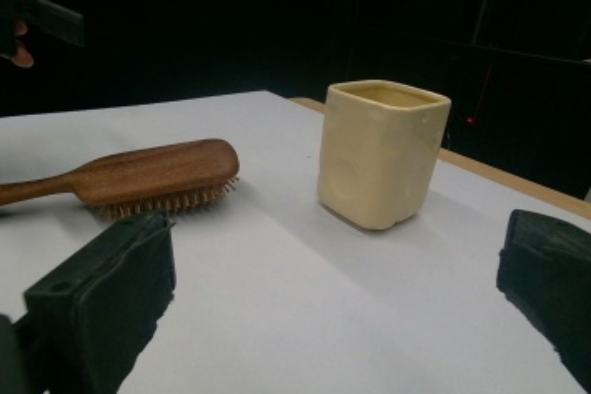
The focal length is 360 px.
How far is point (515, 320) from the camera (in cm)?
23.6
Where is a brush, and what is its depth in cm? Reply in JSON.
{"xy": [173, 178], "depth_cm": 28.5}
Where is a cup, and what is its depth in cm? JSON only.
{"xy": [387, 115], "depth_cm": 25.6}
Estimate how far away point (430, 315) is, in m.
0.236
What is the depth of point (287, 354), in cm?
20.1
